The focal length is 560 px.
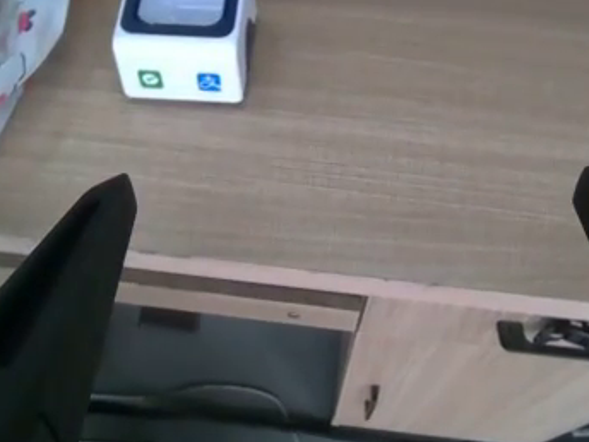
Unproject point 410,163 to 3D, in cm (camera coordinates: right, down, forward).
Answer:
(8.7, -4.3, 41.8)

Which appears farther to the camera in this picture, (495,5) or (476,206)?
(495,5)

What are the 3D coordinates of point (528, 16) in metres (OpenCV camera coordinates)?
(0.214, -0.187, 0.505)

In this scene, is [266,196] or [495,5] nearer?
[266,196]

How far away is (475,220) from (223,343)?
2.501 feet

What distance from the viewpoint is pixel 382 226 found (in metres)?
0.39

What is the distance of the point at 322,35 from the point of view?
487 mm

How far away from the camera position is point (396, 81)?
0.46 meters

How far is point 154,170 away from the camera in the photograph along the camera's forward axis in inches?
16.12

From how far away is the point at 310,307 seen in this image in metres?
0.46

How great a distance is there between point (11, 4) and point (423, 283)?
39.9 centimetres

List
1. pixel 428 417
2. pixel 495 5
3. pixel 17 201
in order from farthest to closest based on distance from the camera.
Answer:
pixel 428 417, pixel 495 5, pixel 17 201

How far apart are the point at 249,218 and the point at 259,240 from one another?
19mm

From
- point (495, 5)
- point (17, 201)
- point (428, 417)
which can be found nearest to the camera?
point (17, 201)

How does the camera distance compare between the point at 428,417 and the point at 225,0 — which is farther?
the point at 428,417

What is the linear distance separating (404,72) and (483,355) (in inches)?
10.44

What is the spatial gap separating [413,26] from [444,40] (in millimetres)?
30

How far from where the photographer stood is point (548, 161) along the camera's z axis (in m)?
0.42

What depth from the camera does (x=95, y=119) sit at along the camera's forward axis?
43.3 cm

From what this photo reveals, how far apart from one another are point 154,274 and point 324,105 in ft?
0.64

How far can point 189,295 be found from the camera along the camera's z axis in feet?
1.56

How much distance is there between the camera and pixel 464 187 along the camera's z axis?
0.41m

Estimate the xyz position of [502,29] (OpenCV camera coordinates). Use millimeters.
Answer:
(186, -171, 495)
